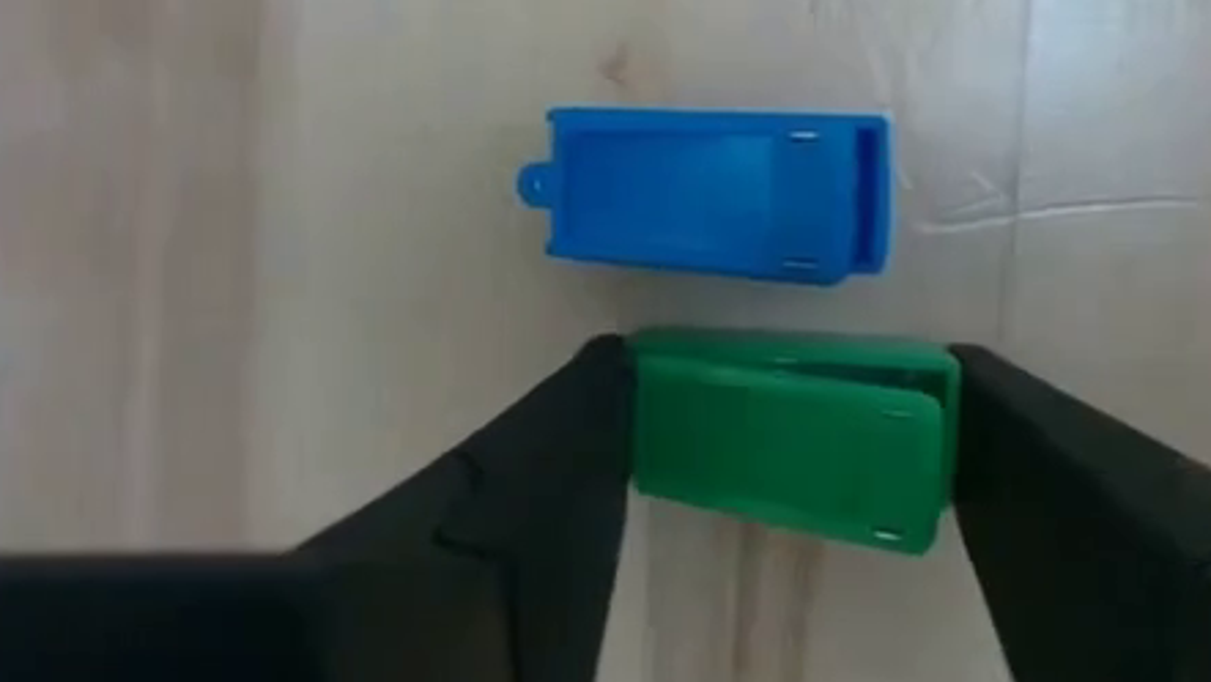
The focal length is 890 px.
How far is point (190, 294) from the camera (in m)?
0.114
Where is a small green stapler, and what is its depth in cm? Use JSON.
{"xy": [793, 442], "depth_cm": 9.2}
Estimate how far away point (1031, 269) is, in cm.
10.8
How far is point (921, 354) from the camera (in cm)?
9.8
